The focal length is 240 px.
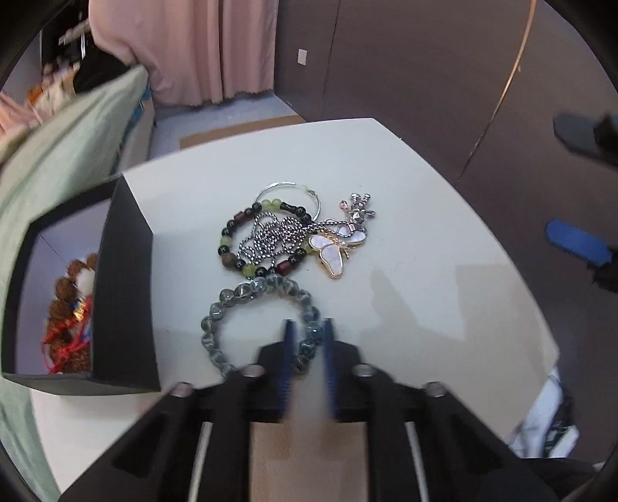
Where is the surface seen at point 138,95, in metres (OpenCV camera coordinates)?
(-0.724, -0.719, 0.612)

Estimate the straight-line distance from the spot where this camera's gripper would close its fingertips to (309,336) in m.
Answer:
0.014

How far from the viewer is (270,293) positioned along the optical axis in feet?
0.429

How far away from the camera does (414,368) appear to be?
113 millimetres

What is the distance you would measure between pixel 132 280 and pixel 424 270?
0.588ft

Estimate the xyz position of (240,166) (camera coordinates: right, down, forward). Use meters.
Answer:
(-0.059, -0.085, 0.187)

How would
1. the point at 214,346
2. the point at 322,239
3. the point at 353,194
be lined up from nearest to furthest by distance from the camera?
the point at 214,346
the point at 322,239
the point at 353,194

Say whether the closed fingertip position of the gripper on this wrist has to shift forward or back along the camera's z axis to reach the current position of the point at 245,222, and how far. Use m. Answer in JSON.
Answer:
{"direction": "forward", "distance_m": 0.025}

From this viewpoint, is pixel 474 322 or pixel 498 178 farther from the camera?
pixel 498 178

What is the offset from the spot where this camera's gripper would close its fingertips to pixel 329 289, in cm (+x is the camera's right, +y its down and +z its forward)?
(1.2, -2.0, 0.4)

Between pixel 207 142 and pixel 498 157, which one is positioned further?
pixel 207 142

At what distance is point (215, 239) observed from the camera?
146mm

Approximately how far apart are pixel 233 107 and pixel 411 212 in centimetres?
153.8

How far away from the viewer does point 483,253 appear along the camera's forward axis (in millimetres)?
162

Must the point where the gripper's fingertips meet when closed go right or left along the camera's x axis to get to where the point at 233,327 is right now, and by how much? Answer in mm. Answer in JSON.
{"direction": "left", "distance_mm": 40}

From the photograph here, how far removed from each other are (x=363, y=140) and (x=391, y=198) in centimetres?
9.3

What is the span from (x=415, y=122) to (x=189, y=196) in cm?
67.5

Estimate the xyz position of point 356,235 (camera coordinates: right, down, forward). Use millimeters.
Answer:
(32, -20, 157)

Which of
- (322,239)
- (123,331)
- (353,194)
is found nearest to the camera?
(123,331)

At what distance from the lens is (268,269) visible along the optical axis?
13.6 centimetres

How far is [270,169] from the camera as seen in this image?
0.187 metres

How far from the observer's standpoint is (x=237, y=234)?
14.9cm

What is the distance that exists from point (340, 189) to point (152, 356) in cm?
17.4

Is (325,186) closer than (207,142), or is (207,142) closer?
(325,186)

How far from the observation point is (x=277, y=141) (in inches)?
8.35

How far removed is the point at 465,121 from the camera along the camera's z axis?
16.21 inches

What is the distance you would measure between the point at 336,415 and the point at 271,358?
3.5cm
